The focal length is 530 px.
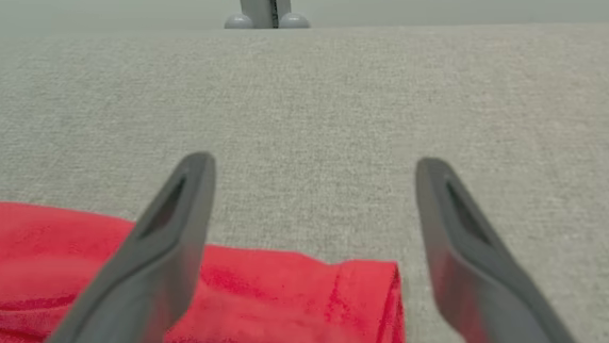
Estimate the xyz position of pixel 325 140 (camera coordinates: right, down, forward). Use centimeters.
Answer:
(0.9, -1.5, 23.8)

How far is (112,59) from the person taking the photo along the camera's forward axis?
0.329 metres

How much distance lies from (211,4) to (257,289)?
0.551m

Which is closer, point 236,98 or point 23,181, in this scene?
point 23,181

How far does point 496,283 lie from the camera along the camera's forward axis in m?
0.077

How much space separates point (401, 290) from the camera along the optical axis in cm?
17.3

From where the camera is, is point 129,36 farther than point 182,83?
Yes

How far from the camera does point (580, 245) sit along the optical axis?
0.183 meters

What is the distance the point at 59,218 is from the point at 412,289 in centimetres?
12.1

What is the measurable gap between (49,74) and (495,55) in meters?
0.267

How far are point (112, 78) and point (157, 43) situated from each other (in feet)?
0.195

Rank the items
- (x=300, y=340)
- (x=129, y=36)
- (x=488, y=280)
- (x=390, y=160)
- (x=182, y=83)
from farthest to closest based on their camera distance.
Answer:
(x=129, y=36), (x=182, y=83), (x=390, y=160), (x=300, y=340), (x=488, y=280)

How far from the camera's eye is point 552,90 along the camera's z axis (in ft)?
0.865

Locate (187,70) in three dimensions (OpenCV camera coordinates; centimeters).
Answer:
(-6.9, -6.0, 30.7)

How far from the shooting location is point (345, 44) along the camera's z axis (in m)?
0.332

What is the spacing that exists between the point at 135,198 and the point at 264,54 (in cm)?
14.3

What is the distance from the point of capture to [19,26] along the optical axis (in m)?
0.701

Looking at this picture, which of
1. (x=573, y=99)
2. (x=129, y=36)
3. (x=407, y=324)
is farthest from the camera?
(x=129, y=36)

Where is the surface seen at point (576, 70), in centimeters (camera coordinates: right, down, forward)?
(15.1, -5.6, 28.0)

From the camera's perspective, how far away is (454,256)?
83 millimetres

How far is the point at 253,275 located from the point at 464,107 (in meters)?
0.143

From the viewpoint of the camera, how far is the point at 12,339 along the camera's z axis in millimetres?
163

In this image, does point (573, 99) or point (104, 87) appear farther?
point (104, 87)
